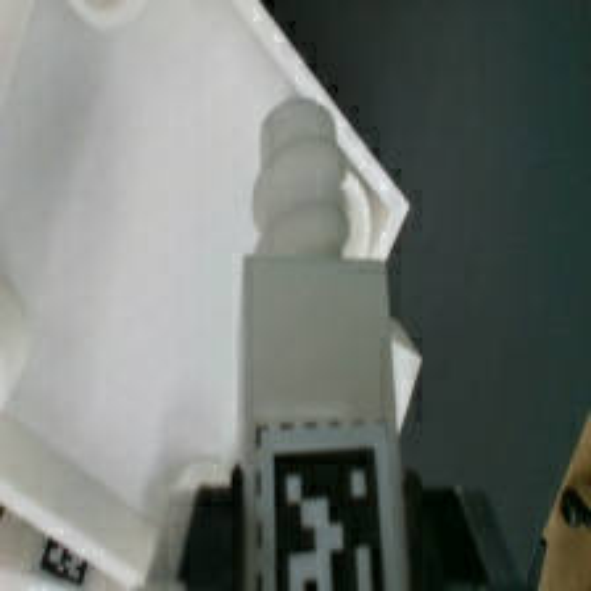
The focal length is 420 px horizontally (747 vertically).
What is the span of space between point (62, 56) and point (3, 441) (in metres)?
0.103

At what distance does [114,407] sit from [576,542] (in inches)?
68.95

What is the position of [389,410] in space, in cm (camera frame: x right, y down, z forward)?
(1.8, 1.3, 8.2)

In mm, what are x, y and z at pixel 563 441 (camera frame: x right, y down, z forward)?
(181, 58, 287)

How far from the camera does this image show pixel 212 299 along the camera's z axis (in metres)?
0.212

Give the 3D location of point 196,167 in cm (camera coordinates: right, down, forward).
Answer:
(-4.9, -3.3, 19.8)

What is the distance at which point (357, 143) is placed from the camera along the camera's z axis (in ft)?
0.614

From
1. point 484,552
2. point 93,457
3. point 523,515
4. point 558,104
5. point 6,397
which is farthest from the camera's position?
point 523,515

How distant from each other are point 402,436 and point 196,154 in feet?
0.506

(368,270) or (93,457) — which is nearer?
(368,270)

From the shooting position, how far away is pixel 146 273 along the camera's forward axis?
0.203m

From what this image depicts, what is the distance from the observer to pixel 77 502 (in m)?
0.205

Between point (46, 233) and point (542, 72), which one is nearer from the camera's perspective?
point (46, 233)

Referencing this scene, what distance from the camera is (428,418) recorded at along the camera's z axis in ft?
0.850

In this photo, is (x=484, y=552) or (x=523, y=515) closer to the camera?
(x=484, y=552)

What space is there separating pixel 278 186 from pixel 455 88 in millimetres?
162

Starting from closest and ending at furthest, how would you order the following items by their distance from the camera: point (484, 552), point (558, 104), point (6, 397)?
point (484, 552) → point (6, 397) → point (558, 104)

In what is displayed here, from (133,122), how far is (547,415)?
27.2 centimetres

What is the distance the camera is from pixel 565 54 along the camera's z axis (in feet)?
0.755

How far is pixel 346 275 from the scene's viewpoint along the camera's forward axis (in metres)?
0.084

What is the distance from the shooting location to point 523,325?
261 mm

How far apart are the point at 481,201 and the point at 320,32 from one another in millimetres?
108

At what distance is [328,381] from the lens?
80mm
